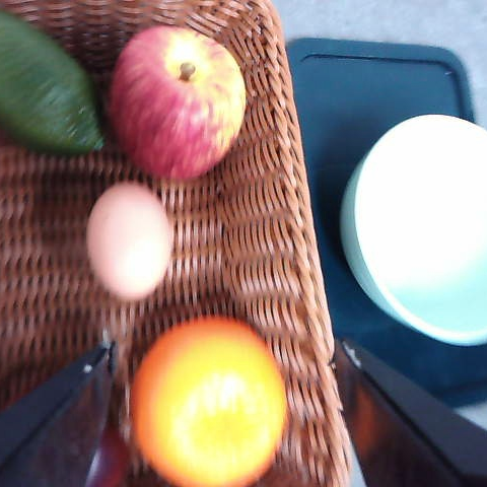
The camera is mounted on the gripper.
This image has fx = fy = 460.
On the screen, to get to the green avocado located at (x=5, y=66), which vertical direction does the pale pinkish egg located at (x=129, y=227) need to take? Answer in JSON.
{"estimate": "up"}
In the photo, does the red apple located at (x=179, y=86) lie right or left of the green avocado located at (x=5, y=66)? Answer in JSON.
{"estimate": "right"}
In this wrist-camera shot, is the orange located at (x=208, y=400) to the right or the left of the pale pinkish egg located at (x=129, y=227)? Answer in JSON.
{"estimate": "right"}
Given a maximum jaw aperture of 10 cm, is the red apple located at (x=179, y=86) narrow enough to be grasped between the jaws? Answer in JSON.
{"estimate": true}
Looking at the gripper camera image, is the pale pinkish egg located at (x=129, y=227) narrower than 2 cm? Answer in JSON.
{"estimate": false}
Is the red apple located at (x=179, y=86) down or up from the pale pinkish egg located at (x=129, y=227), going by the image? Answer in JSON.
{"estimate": "up"}
